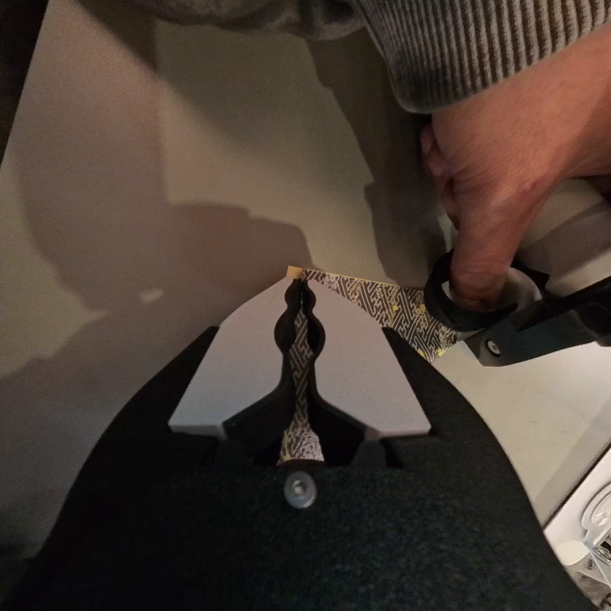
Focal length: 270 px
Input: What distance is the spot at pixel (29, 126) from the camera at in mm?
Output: 96 millimeters
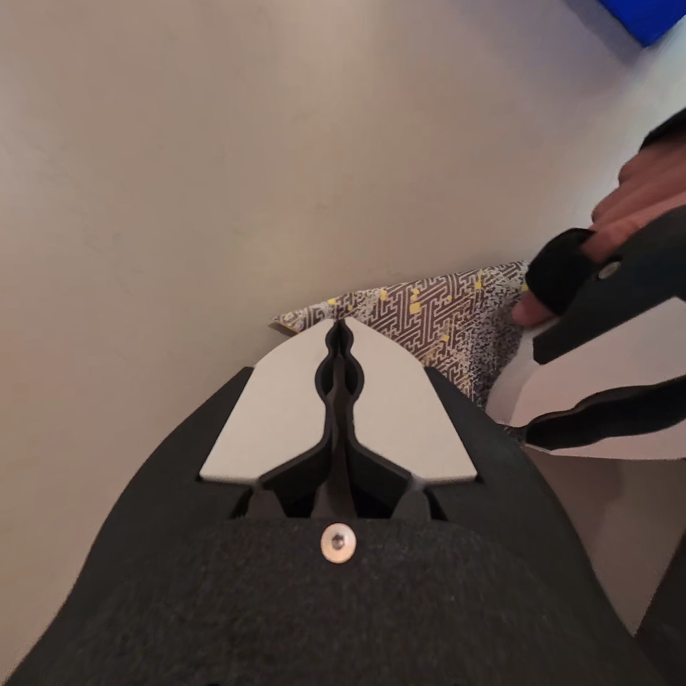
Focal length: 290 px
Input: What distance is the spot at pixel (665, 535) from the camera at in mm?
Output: 163 millimeters
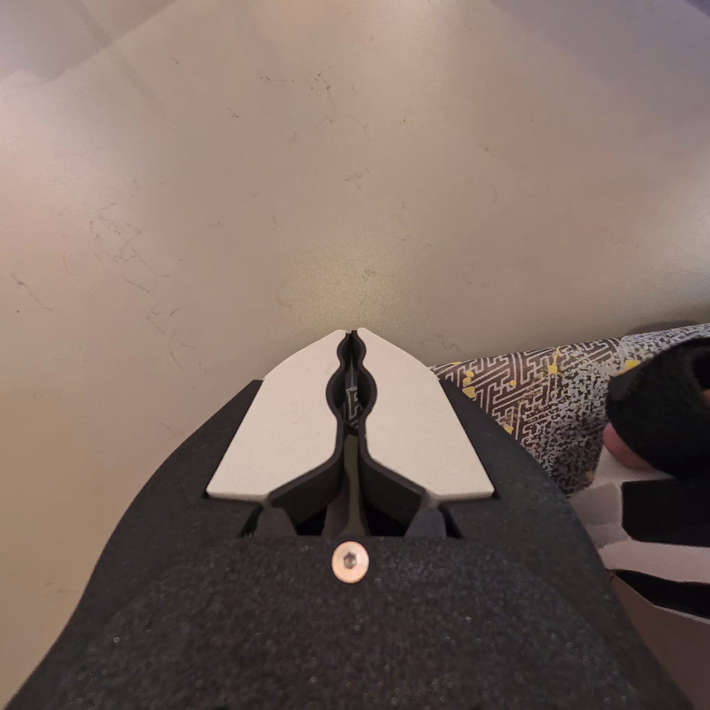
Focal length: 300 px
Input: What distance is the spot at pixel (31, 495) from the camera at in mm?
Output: 132 millimeters
